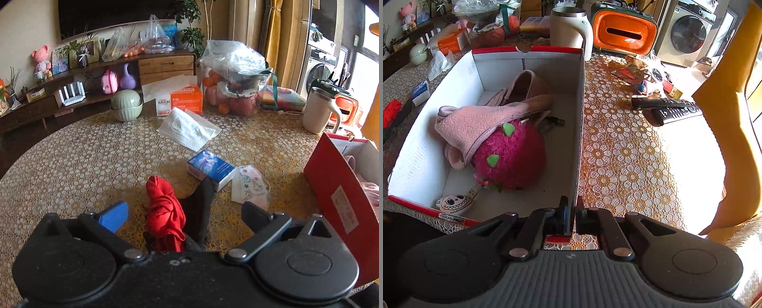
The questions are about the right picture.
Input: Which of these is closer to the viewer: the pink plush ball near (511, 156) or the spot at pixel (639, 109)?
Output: The pink plush ball near (511, 156)
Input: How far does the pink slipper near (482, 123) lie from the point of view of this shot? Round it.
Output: 19 cm
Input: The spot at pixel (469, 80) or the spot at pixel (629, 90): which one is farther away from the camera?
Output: The spot at pixel (629, 90)
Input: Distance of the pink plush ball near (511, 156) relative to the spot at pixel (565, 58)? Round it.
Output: 17 cm
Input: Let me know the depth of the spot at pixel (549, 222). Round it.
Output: 10 cm
